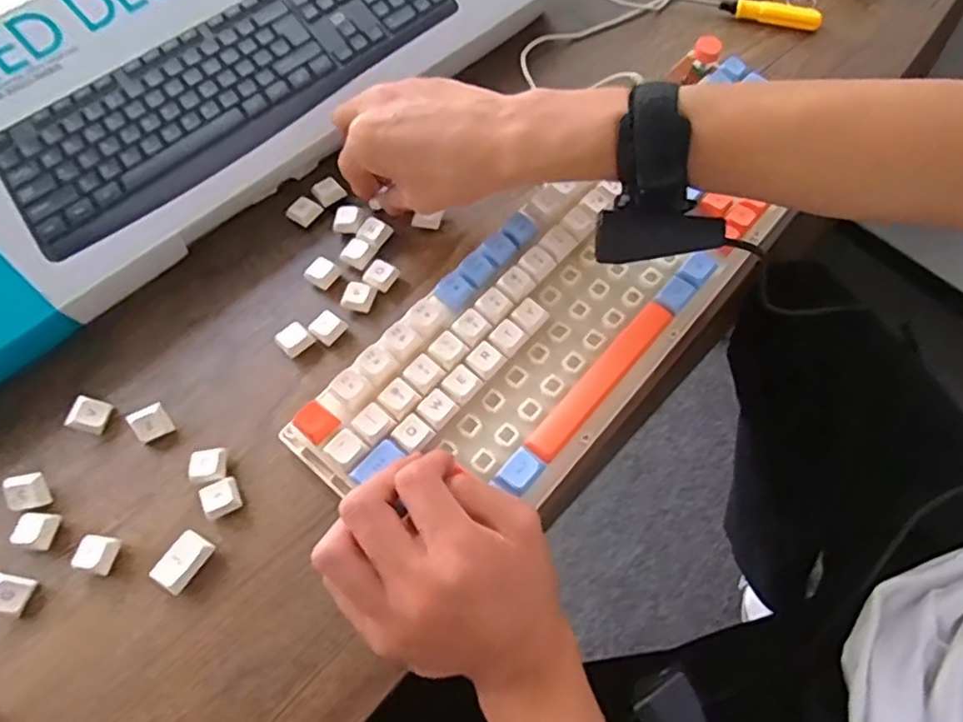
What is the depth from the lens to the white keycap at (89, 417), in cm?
37.5
